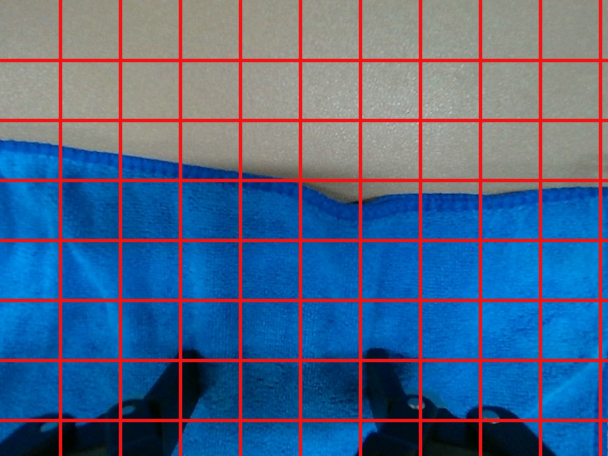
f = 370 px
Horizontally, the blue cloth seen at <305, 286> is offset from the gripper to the right.
